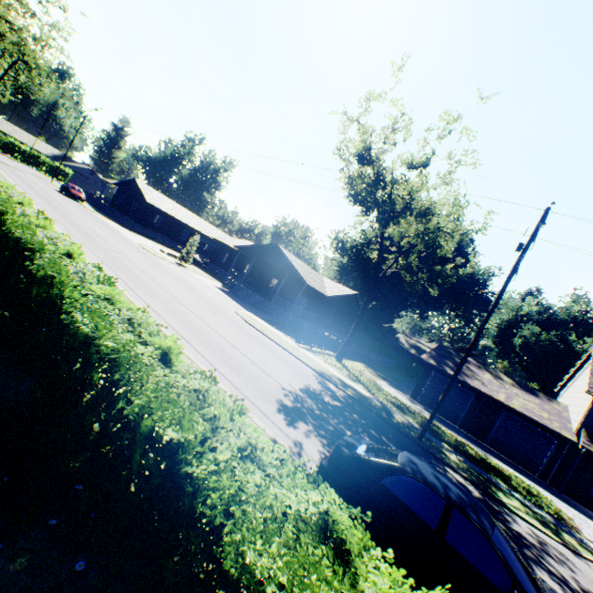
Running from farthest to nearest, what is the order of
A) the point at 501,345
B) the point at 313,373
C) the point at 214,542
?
the point at 501,345
the point at 313,373
the point at 214,542

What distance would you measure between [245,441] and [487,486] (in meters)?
13.8

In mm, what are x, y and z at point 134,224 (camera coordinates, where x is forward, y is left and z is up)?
(42814, 22961, 10236)

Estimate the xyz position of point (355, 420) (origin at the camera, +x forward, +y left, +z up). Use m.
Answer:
(12.01, -2.37, -4.98)

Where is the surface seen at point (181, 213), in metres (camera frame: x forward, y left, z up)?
(48.89, 18.60, 13.37)

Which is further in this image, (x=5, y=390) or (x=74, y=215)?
(x=74, y=215)

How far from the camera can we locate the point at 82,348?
13.4 ft

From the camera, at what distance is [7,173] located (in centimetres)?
3026

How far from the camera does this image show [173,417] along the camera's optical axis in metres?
3.14

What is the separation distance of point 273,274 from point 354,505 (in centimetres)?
3288

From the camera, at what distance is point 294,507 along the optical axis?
103 inches

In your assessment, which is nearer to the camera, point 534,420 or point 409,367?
point 534,420

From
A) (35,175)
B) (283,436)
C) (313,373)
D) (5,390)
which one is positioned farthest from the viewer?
(35,175)

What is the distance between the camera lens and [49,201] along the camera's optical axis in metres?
26.3

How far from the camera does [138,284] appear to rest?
48.7 feet

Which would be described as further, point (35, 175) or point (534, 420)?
point (35, 175)

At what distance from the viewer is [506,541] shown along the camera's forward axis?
194 inches

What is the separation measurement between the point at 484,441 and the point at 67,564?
27229 millimetres

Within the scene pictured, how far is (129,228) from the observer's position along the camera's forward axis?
40932 millimetres

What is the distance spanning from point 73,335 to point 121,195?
51.9m

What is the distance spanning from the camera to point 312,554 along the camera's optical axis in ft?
8.23

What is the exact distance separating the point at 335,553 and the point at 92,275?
19.3ft

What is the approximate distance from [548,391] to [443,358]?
141 ft
